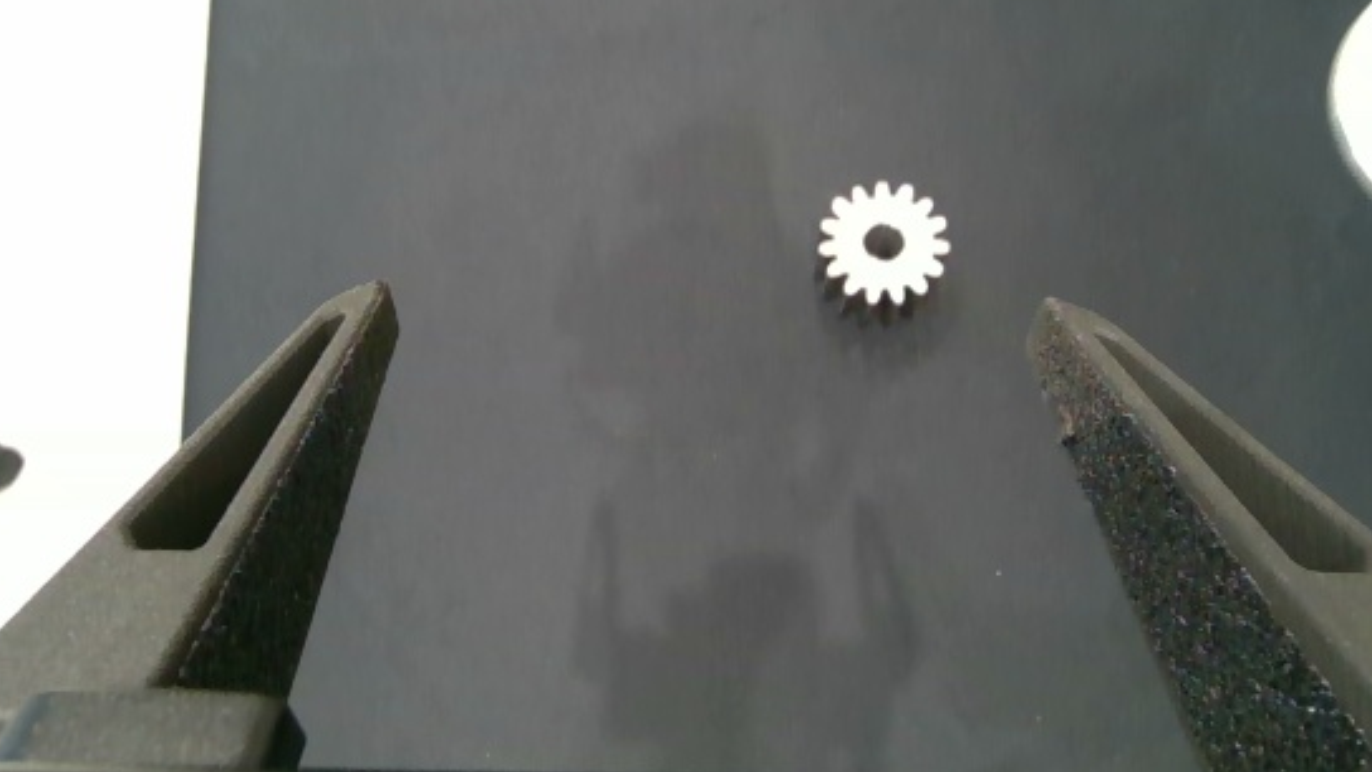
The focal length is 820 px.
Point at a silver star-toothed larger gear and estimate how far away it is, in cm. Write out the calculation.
Position in the image: (883, 245)
Opposite edges: (820, 244), (947, 244)
Apparent size = 947 − 820 = 127 px
Actual size ≈ 4.9 cm
Distance = focal length × actual size ÷ apparent size = 820 × 4.9 ÷ 127 = 31.6 cm
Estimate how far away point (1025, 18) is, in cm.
37.4
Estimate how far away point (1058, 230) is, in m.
0.35
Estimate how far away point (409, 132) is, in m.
0.40
